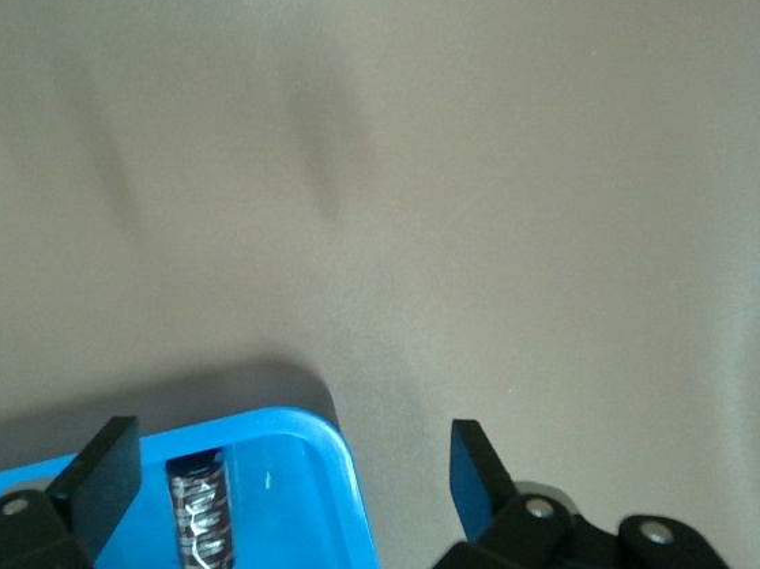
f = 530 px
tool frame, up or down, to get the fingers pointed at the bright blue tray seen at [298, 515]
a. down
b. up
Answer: a
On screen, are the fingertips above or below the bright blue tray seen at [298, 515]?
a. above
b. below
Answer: a
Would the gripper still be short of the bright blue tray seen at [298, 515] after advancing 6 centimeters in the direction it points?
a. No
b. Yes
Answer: b
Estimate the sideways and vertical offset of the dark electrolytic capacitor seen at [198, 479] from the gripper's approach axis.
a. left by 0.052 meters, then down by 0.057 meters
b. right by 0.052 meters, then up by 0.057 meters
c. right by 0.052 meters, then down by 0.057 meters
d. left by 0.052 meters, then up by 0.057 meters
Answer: a
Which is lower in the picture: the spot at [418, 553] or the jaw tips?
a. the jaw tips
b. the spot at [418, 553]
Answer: b
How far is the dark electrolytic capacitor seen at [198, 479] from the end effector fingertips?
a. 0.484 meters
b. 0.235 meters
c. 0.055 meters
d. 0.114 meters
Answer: d
